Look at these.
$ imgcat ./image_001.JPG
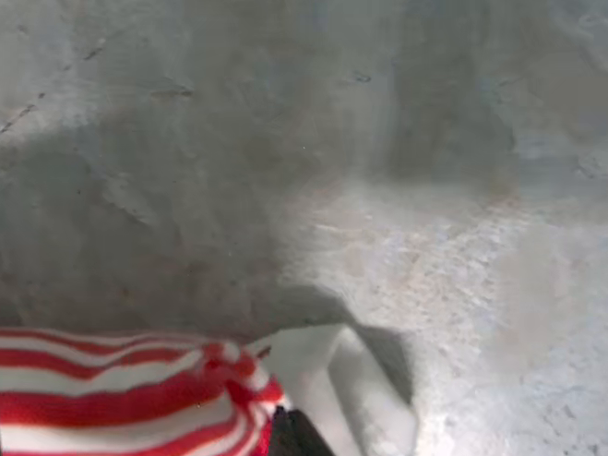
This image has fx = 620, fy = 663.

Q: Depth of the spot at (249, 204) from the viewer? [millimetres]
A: About 137 millimetres.
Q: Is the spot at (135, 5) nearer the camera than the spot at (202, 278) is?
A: Yes.
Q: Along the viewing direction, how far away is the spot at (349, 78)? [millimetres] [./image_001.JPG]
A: About 127 millimetres.
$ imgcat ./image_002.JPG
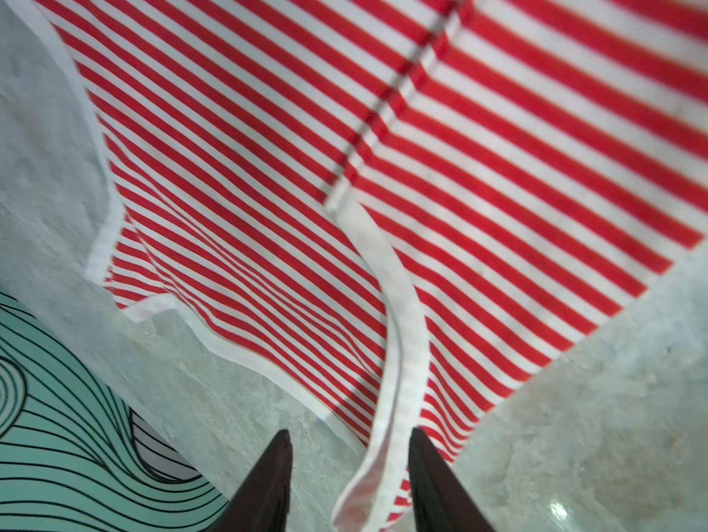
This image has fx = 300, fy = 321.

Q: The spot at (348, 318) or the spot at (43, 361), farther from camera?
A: The spot at (43, 361).
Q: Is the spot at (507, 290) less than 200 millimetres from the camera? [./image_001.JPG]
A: Yes.
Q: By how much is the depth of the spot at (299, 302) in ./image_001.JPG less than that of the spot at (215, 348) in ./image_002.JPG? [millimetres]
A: 71 millimetres.
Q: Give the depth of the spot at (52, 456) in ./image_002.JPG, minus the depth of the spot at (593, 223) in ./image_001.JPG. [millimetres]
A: 158 millimetres.
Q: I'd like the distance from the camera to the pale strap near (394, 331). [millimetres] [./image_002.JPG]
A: About 148 millimetres.
